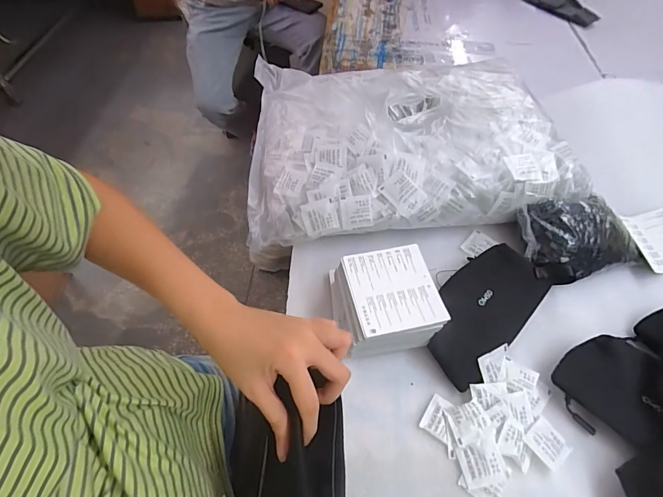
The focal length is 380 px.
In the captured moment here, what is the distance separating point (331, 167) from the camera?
1.636ft

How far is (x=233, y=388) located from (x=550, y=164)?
0.500 metres

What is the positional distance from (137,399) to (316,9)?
53.93 inches

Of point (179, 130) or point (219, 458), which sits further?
point (179, 130)

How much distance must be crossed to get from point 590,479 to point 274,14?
1502 millimetres

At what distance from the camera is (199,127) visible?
6.320 ft

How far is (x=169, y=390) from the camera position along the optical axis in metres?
0.375

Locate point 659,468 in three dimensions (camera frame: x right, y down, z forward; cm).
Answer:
(29.2, 19.5, 34.1)

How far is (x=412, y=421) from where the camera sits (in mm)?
397

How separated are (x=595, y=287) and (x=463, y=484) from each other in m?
0.309

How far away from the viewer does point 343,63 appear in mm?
816

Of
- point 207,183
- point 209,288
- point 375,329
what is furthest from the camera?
point 207,183

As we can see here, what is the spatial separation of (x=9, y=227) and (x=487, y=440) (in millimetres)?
439

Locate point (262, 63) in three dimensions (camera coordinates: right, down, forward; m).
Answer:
(-0.120, -0.325, 0.668)

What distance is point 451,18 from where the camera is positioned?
3.784 feet

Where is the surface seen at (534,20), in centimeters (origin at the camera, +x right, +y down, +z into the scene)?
(53.0, -59.6, 99.9)

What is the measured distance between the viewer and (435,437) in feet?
1.264

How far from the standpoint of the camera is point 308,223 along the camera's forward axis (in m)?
0.492

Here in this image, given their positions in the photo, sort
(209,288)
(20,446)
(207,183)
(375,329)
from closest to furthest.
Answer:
(20,446) < (209,288) < (375,329) < (207,183)

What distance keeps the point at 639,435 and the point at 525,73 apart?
0.869 metres

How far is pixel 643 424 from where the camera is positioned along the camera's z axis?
39.5 cm

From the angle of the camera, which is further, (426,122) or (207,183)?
(207,183)
